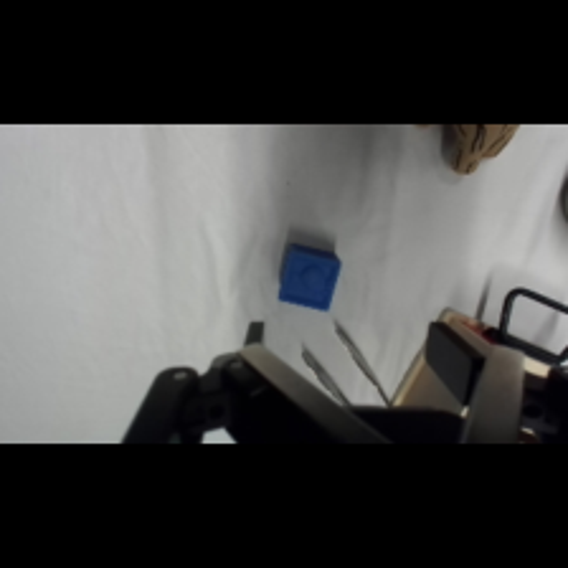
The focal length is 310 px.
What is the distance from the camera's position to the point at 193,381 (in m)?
0.101

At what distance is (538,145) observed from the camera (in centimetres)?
32.6

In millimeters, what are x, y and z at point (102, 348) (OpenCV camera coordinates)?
(-238, 79, 400)

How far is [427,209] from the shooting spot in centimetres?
34.6

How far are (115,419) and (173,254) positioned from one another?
255 mm

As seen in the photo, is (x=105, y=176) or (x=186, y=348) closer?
(x=105, y=176)

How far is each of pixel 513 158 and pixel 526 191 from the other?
4.0cm

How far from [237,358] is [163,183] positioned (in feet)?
0.987

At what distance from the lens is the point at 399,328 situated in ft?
1.258

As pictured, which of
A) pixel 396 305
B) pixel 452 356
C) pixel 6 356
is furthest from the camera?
pixel 6 356

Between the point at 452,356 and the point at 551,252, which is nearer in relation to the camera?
the point at 452,356

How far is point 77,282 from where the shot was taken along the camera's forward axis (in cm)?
37.6

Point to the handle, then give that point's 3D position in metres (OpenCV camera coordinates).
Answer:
(531, 310), at (0.298, 0.028, 0.372)

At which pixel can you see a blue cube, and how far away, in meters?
(310, 275), 0.319 meters

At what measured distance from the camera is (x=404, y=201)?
34.4 centimetres

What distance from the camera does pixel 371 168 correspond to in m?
0.336

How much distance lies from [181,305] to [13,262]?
20.6cm

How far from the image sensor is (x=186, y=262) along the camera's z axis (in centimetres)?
36.7

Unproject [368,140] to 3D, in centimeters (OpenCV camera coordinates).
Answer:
(9.0, -15.8, 32.8)
